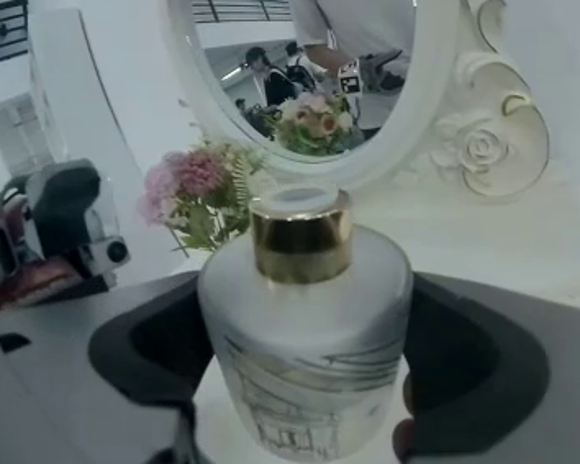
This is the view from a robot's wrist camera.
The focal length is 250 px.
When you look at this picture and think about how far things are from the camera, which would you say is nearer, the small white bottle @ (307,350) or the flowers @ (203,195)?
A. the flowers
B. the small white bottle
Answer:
B. the small white bottle
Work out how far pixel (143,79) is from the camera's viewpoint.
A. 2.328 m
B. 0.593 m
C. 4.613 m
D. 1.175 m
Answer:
B. 0.593 m
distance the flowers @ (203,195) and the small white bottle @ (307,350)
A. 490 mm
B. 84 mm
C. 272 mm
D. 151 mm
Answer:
C. 272 mm
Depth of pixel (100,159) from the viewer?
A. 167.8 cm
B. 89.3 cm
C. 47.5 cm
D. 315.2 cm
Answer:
B. 89.3 cm
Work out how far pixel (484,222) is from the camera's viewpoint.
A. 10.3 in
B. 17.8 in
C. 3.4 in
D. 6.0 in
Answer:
A. 10.3 in
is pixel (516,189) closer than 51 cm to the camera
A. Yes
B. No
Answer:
A. Yes
